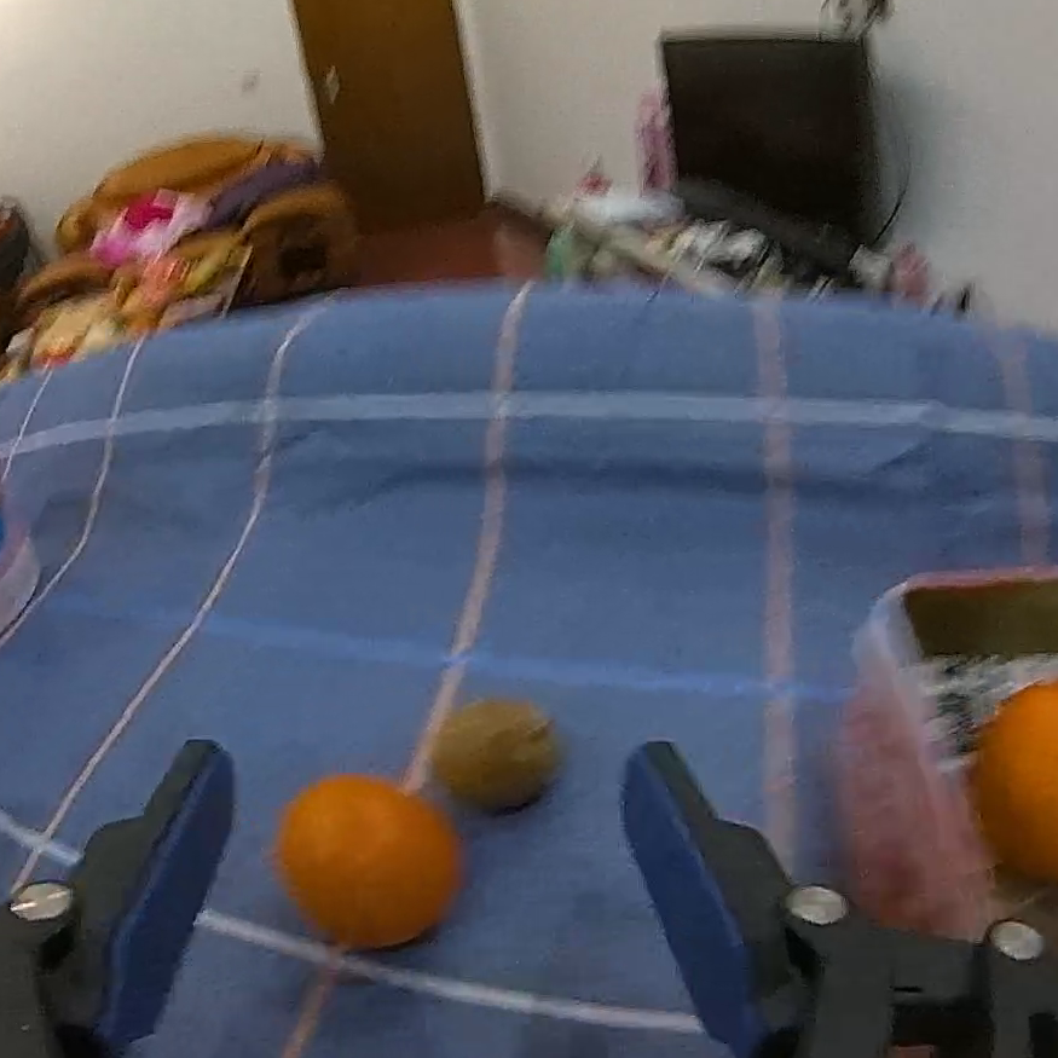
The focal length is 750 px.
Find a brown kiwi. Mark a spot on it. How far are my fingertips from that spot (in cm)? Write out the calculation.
Where the fingertips would meet: pixel (428, 766), depth: about 12.9 cm
Brown kiwi: pixel (495, 753), depth: about 15.8 cm
Ahead = object depth - fingertip depth = 15.8 - 12.9 = 2.9 cm
Right of the fingertips: about 1.5 cm
Down from the fingertips: about 0.6 cm
Total distance = sqrt(ahead^2 + right^2 + down^2) = sqrt(2.9^2 + 1.5^2 + 0.6^2) = 3.3 cm
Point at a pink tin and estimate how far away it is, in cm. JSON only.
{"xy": [894, 769], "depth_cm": 11.9}
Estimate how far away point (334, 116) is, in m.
3.526
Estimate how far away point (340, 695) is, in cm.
20.5
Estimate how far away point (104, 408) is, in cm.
31.8
